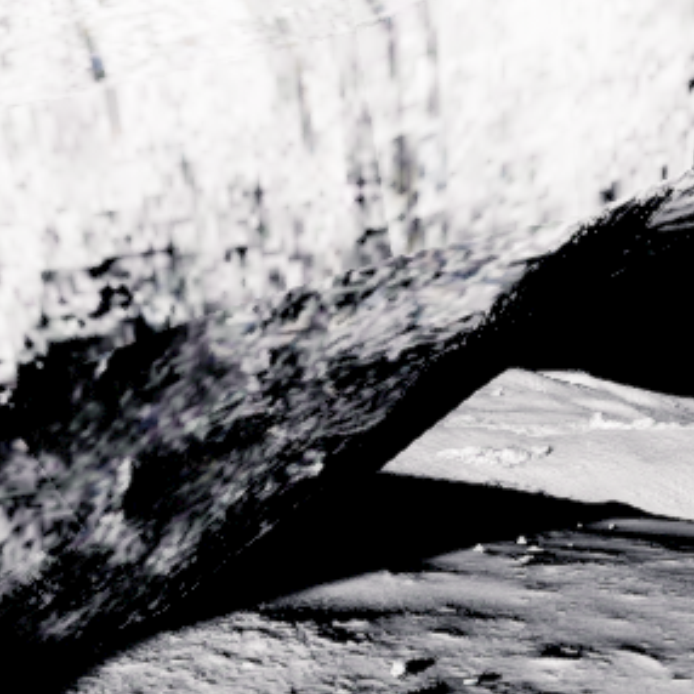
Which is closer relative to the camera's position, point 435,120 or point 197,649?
point 435,120

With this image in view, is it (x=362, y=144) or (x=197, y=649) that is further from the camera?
(x=197, y=649)

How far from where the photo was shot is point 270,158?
5.99ft

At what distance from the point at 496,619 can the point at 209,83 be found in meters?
2.16

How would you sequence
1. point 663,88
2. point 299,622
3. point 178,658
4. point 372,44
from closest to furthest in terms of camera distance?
point 372,44 → point 663,88 → point 178,658 → point 299,622

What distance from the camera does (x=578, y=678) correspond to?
7.79 ft

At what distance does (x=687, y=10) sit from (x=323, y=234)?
35.2 inches

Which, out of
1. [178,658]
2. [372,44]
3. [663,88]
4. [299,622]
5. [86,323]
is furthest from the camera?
[299,622]

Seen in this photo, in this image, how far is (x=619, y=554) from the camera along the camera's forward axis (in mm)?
4471

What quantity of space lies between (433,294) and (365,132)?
470 mm

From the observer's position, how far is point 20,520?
193 centimetres

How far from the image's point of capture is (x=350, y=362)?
7.40ft

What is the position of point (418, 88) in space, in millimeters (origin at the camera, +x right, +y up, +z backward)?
(133, 560, -1900)

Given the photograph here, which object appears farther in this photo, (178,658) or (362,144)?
(178,658)

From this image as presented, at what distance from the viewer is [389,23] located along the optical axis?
1855mm

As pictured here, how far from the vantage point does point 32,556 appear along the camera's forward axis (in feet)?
6.53

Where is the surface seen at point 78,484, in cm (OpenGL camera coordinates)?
(-72, -37, -197)

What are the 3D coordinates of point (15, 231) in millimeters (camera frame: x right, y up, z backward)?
(-726, 252, -1636)

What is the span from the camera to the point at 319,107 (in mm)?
1851

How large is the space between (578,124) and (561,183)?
4.9 inches

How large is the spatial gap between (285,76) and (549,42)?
0.57 m

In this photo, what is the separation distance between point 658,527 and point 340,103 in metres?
4.58

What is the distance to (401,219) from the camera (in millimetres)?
1989
